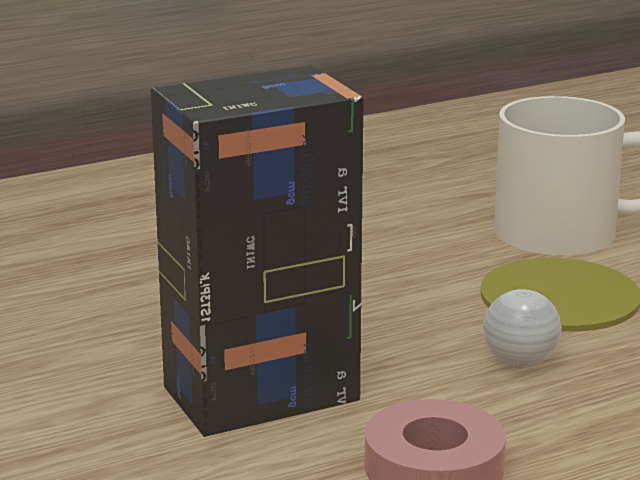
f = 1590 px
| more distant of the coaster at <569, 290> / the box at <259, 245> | The coaster |
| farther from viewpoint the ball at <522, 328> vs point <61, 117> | Point <61, 117> |
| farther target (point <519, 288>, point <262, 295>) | Point <519, 288> |
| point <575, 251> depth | 102.2 centimetres |
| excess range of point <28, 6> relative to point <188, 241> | 40.6 centimetres |
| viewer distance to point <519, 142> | 100.6 centimetres |
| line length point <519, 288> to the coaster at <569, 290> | 3.0 centimetres |
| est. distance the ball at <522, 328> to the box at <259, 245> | 16.3 centimetres |
